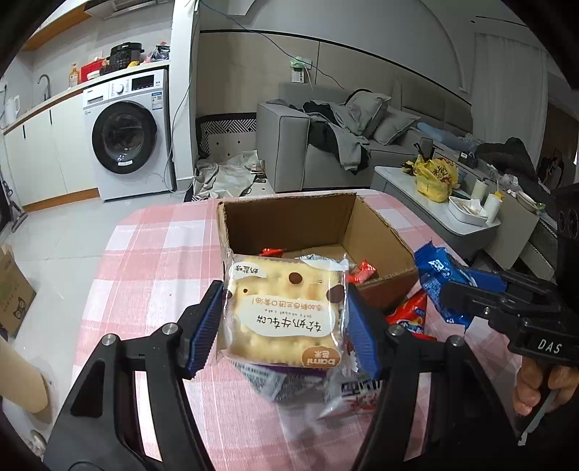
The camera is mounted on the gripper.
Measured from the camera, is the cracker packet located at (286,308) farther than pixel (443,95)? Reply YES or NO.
NO
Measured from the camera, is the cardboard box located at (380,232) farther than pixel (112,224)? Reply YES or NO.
NO
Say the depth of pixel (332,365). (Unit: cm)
Approximately 9.1 cm.
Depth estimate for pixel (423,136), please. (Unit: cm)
It's about 205.4 cm away.
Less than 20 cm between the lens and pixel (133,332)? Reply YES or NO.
NO
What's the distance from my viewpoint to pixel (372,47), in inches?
It's 81.2 in away.
